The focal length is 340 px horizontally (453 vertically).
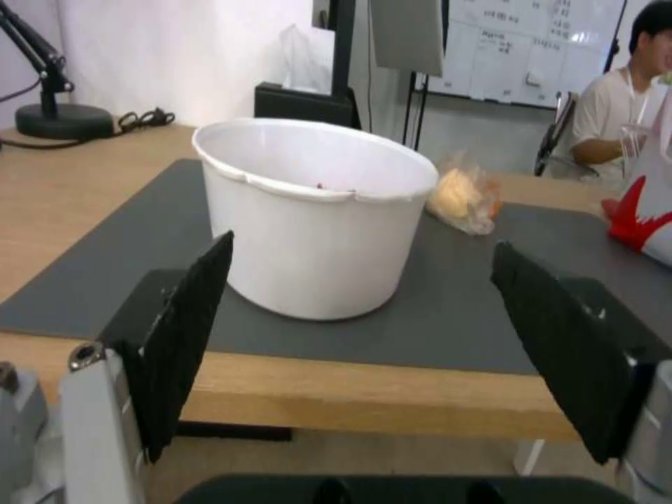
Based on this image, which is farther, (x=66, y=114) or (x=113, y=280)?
(x=66, y=114)

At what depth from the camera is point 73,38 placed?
2.404 feet

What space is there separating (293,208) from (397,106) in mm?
3038

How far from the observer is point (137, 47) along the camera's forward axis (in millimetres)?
742

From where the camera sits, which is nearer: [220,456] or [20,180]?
[20,180]

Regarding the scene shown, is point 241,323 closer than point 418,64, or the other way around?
point 241,323

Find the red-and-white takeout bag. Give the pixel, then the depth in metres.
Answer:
[651,224], 0.486 metres

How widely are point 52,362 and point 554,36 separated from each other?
358.9 centimetres

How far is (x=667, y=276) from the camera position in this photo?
457 millimetres

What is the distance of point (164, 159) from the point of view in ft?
1.870

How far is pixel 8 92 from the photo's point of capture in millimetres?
726

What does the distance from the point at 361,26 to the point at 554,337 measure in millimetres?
3066

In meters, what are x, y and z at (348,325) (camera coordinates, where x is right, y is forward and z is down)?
(0.010, 0.285, 0.046)

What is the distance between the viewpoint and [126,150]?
0.576 m

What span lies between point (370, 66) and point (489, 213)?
8.789ft

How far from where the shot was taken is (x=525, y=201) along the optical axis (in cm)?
66.0

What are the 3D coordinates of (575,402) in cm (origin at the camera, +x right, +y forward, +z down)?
(6.5, 9.1, 3.1)

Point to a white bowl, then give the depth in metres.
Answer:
(315, 231), 0.237 metres

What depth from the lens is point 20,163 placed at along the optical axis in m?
0.465
